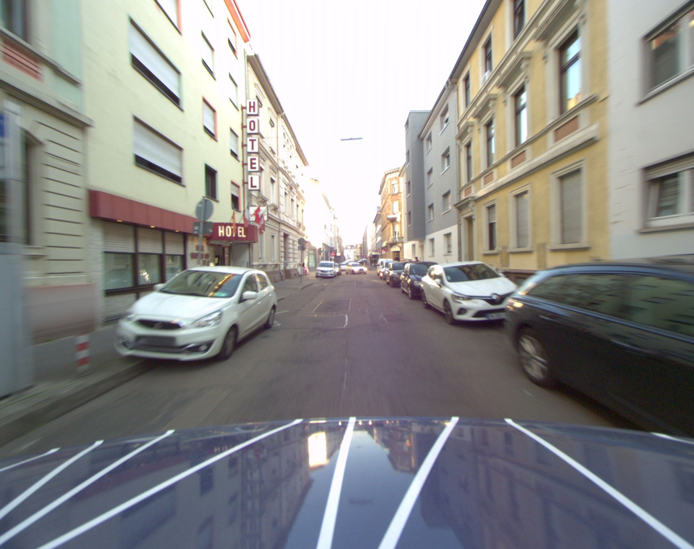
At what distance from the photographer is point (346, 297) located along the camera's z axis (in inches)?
562

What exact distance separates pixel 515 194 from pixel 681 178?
5788 millimetres

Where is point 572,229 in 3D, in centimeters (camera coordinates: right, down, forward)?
(642, -127, 845)

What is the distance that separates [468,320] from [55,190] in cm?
881

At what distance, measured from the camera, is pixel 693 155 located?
516cm

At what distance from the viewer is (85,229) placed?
267 inches

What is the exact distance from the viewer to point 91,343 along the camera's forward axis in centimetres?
629

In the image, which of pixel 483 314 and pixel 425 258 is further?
pixel 425 258

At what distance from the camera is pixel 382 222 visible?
66915 mm

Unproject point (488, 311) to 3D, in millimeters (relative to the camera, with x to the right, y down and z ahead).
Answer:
(3024, 797, 6415)

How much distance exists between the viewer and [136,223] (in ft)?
26.1

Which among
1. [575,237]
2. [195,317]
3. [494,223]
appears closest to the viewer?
[195,317]

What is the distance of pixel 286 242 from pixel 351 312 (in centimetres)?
1799

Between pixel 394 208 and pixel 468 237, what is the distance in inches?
1406

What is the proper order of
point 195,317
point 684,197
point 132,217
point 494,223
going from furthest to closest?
point 494,223 → point 132,217 → point 684,197 → point 195,317

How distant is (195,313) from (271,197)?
18.6m

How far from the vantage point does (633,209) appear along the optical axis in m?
6.34

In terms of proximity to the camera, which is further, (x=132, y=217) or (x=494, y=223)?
(x=494, y=223)

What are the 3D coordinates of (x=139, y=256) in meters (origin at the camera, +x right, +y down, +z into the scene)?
(-5.77, -0.52, 8.58)

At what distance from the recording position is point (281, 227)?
23.7 m

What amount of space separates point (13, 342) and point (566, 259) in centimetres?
1125

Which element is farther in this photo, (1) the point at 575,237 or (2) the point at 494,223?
(2) the point at 494,223

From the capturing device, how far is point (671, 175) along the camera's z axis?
5606 millimetres
